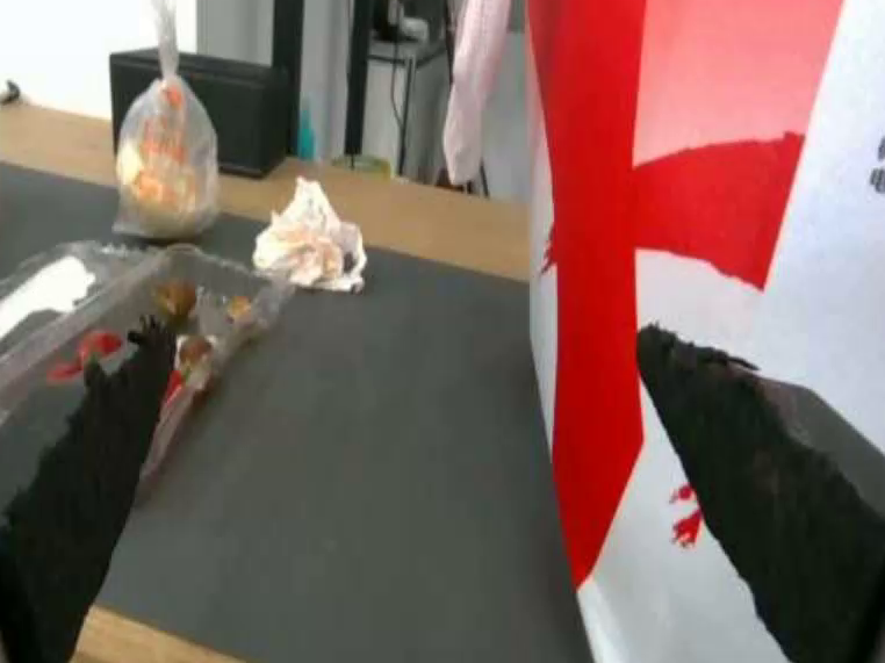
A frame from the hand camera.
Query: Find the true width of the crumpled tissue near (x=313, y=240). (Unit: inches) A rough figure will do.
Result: Around 3 in across.
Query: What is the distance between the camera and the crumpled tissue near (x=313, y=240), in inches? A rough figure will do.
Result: Close to 19 in.
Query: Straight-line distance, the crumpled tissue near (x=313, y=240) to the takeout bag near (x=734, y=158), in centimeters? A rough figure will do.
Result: Around 36 cm, point to point.
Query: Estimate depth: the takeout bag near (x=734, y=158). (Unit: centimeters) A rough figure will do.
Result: 16 cm from the camera.
